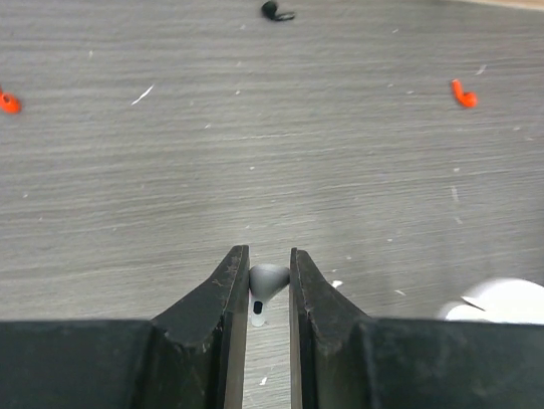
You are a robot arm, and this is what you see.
what is distance between point (80, 168) and point (97, 236)
Use millimeters.
The distance is about 59 millimetres.
what is distance between point (43, 121) and point (415, 274)
Use millimeters.
The distance is about 358 millimetres.
what is distance between point (272, 120) and point (285, 248)
Use millimeters.
The distance is about 118 millimetres.
More than 260 millimetres between the camera and point (43, 121)?
yes
For this image, determine the depth of point (272, 120). Use millimeters.
Somewhere near 362 millimetres.
How far is point (83, 200) from where the picture was taken (millimeters)?
Its depth is about 324 millimetres.
